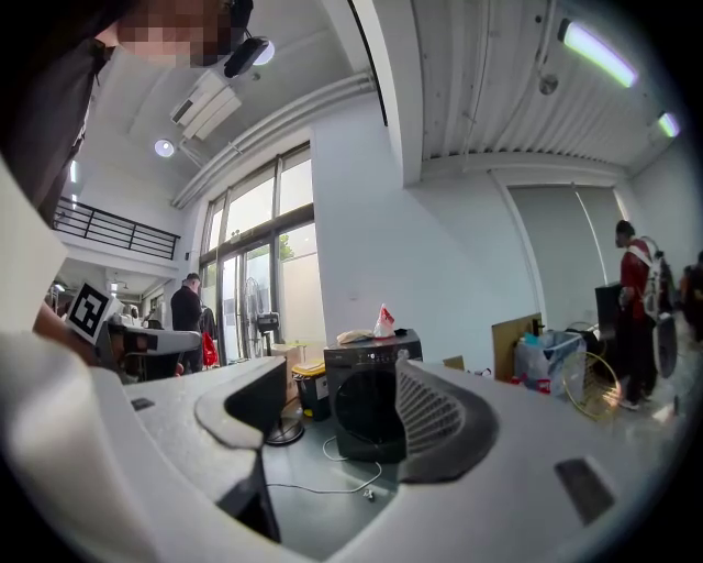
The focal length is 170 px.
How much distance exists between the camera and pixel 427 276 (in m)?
1.569

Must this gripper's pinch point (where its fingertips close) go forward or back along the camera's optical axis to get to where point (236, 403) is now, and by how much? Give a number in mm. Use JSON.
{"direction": "back", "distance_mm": 57}

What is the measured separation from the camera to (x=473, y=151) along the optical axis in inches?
54.48

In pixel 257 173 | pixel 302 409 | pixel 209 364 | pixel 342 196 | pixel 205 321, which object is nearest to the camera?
pixel 302 409

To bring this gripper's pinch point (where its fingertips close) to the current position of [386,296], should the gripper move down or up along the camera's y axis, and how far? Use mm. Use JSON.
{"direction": "down", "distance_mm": 100}

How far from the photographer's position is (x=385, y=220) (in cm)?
177.9

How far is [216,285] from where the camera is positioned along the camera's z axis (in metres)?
2.968

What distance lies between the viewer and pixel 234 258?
115.96 inches

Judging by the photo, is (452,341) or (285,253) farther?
(285,253)

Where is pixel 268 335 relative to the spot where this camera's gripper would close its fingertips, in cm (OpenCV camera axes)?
(-67.1, 42.3, 123.7)

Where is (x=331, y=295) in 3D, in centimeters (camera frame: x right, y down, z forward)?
(-16.8, 15.5, 186.5)

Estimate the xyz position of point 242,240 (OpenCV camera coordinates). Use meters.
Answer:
(-1.977, -0.787, 2.826)

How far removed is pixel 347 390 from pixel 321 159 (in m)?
2.871

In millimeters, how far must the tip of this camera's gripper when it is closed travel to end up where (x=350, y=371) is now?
947

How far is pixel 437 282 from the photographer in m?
1.532

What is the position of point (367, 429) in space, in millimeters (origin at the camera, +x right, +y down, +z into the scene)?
(137, 946, 853)

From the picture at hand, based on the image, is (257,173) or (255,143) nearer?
(255,143)

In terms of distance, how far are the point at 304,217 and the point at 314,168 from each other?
76.3cm

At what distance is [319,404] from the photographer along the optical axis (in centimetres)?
137.6

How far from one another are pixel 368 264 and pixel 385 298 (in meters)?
0.405

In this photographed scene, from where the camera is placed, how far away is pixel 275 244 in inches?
102.74

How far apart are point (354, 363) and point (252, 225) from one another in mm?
3152

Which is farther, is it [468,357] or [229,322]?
[229,322]

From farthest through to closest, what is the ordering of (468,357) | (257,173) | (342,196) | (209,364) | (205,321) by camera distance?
(257,173)
(205,321)
(209,364)
(342,196)
(468,357)

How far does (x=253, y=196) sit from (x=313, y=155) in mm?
1684

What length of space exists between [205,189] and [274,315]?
4484 millimetres

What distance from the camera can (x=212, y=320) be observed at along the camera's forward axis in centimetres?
278.2
